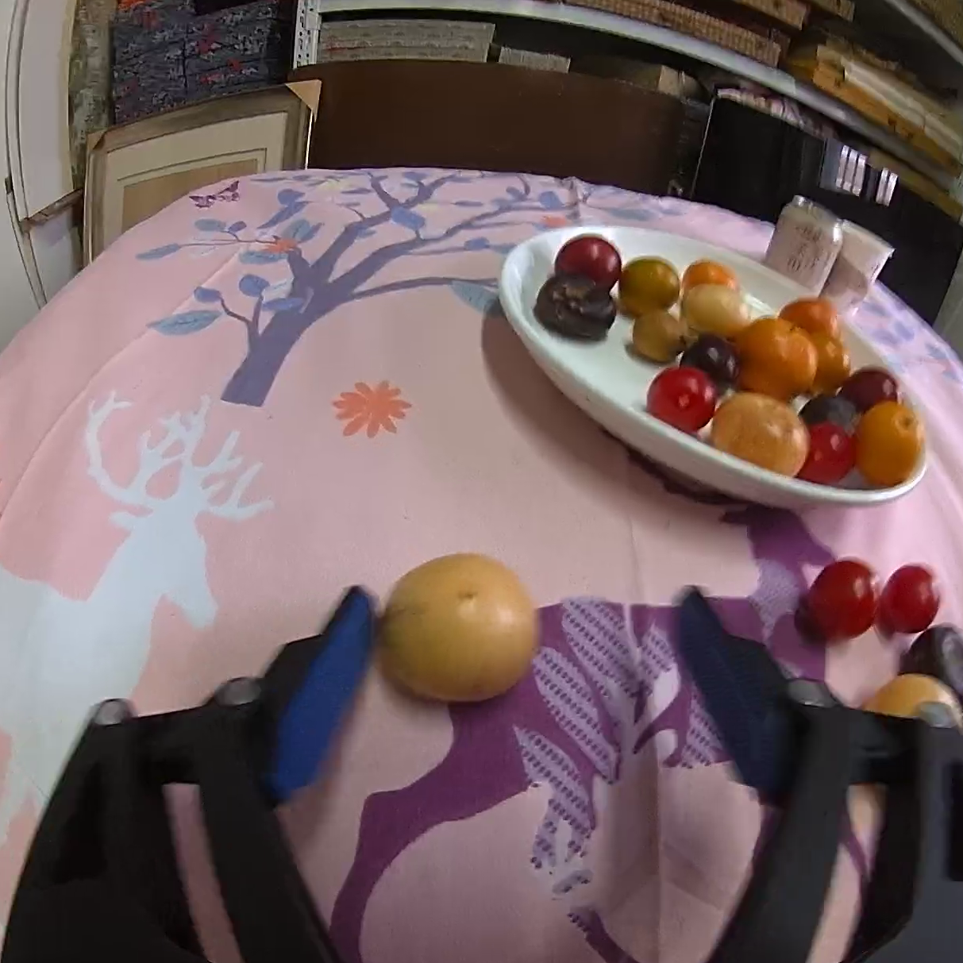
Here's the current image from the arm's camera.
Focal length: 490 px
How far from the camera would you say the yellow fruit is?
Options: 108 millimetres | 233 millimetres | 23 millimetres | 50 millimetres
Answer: 108 millimetres
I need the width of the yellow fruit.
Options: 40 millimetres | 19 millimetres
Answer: 40 millimetres
